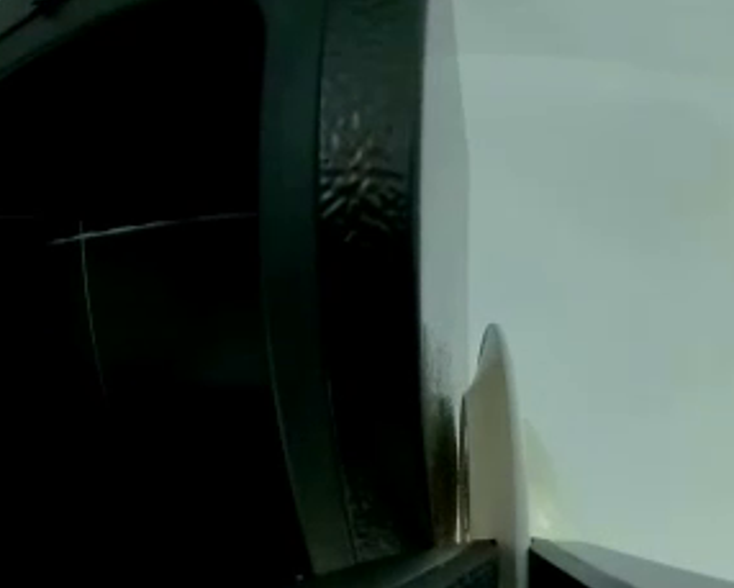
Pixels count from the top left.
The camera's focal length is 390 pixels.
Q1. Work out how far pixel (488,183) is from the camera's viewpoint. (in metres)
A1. 0.493 metres from the camera.

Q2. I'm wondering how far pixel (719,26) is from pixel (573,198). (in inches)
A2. Roughly 13.8 inches in a straight line.

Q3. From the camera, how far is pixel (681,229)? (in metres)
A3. The depth is 0.430 metres.

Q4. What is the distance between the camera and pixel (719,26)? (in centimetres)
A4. 34.9 centimetres.

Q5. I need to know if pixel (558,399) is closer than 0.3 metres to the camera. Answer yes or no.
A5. No

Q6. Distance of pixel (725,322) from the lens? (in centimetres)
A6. Roughly 42.7 centimetres from the viewpoint.

